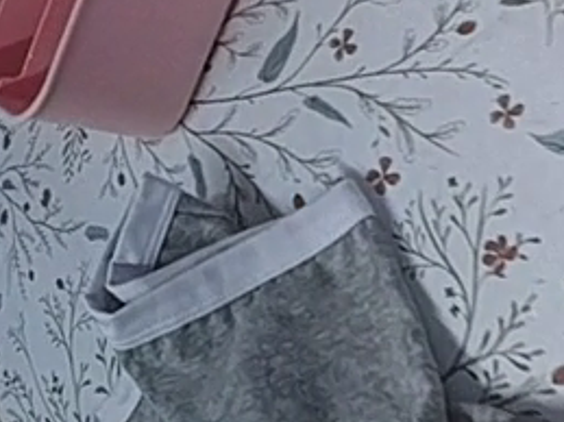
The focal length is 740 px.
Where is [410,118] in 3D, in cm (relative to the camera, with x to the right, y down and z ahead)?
(4.8, -3.5, 27.7)

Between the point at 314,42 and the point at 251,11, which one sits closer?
the point at 314,42

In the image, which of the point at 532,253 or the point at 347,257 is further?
the point at 347,257

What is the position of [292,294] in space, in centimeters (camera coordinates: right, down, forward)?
(0.4, 3.2, 28.1)

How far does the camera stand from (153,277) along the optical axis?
28.8cm

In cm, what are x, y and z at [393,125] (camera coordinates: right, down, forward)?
(4.2, -3.3, 28.2)

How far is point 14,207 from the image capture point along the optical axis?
1.564 feet

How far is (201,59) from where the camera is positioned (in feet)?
1.166

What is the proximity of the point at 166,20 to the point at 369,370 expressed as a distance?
0.181 metres

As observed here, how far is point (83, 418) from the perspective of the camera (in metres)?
0.386

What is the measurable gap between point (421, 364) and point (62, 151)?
284 mm

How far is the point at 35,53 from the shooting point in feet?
1.152

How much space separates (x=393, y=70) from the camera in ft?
0.939

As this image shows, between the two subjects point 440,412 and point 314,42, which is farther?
point 314,42

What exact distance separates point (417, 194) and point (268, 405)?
9.4 centimetres

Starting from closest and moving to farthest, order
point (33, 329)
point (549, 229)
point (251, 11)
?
point (549, 229)
point (251, 11)
point (33, 329)

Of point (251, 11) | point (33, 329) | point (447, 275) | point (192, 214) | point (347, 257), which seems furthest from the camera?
point (33, 329)

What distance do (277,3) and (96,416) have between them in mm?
231

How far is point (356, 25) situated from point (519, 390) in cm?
16.1

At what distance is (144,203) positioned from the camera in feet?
1.015

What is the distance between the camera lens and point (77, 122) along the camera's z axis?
33.2cm

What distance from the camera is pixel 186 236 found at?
12.02 inches

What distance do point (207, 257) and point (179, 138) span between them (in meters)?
0.099
